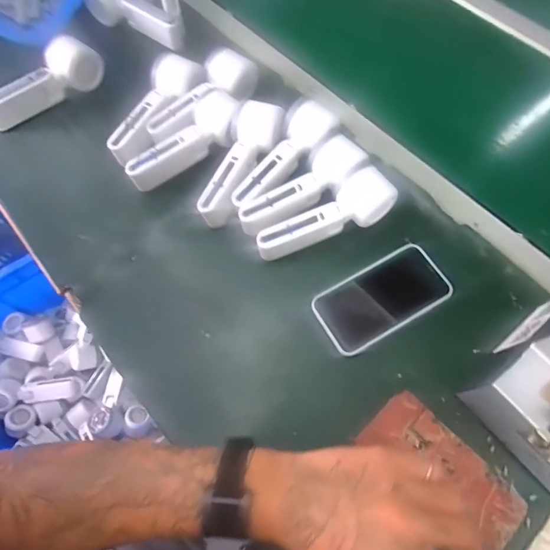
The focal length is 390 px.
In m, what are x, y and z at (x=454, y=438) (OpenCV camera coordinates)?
(0.157, 0.143, 0.339)

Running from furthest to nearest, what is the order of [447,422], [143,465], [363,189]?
[363,189] → [447,422] → [143,465]

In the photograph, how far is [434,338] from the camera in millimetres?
415

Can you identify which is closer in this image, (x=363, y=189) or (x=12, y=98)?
(x=363, y=189)

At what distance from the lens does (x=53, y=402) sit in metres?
0.831

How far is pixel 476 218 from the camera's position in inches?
18.26

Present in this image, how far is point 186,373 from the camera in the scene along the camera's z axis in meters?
0.409

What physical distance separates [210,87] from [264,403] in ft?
1.273

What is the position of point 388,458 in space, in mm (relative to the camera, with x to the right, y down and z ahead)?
(83, 134, 282)

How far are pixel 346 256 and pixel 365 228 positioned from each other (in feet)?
0.133

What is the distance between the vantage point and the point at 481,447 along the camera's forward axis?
371mm

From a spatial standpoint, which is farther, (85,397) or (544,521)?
(85,397)

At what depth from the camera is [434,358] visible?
1.345 feet

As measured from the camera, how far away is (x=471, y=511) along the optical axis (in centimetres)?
31.7

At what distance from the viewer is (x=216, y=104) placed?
472mm

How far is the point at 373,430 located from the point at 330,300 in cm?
13.9

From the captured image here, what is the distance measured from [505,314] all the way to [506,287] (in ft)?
0.107

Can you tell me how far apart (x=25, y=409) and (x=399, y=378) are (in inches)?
30.90

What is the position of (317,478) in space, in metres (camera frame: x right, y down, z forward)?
(0.030, 0.147, 0.280)

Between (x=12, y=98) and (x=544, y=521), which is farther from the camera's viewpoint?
(x=12, y=98)

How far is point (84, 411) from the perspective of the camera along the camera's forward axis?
2.811ft

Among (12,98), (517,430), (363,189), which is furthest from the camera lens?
(12,98)

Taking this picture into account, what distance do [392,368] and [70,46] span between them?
0.558m
